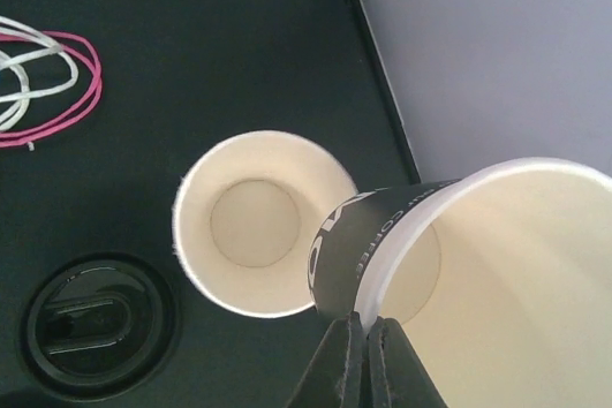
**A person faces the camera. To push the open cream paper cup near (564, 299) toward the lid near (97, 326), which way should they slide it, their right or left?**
right

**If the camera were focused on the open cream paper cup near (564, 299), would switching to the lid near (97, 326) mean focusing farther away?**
yes

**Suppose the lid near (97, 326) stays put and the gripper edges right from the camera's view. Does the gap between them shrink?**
no

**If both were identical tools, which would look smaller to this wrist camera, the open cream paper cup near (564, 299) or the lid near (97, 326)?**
the lid

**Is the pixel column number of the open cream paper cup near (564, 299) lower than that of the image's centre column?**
no

